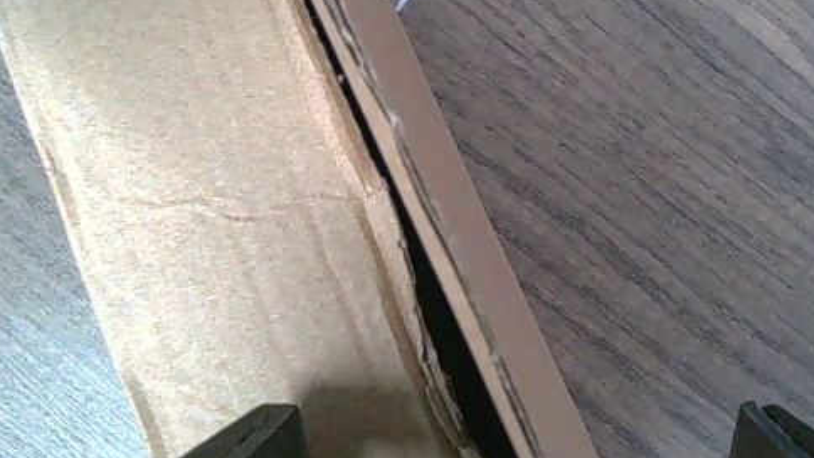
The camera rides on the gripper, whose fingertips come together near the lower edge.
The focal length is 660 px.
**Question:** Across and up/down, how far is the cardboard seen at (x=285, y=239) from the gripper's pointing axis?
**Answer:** Left by 1.4in, up by 1.0in.

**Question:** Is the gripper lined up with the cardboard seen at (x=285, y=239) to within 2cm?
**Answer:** Nope.

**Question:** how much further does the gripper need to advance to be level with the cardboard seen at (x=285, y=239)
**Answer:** 0.5in.

